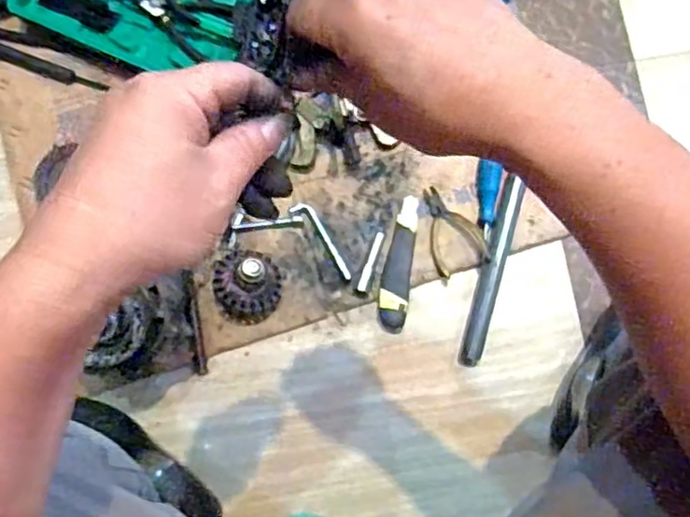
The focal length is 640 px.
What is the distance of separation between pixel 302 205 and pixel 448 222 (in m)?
0.189

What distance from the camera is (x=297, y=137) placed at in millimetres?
825

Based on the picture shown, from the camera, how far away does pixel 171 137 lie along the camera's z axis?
0.266 metres

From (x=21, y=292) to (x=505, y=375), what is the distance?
0.639 m

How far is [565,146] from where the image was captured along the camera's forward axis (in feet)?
0.798

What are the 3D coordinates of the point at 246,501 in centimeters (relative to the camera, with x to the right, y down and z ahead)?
(-11.8, 29.5, 79.7)

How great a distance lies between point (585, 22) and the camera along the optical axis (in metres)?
0.872

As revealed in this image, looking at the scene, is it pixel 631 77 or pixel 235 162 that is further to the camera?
pixel 631 77

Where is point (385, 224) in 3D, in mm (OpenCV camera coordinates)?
(53, -44, 816)

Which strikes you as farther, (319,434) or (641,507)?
(319,434)

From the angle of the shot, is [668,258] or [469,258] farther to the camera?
[469,258]

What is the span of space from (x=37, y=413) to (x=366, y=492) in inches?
22.79

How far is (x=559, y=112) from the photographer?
0.245 m

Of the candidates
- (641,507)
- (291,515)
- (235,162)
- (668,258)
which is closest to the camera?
(668,258)

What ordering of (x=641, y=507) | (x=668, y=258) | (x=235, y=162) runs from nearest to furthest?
1. (x=668, y=258)
2. (x=235, y=162)
3. (x=641, y=507)

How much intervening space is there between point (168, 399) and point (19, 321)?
60.0cm

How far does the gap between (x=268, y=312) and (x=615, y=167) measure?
0.616 m

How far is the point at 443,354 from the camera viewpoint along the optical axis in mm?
803

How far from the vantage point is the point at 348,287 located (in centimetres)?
80.6

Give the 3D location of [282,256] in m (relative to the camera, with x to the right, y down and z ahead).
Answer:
(-0.077, -0.003, 0.824)

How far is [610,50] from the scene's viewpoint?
2.796ft

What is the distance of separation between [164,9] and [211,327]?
1.362 feet

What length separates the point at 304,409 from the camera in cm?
80.0
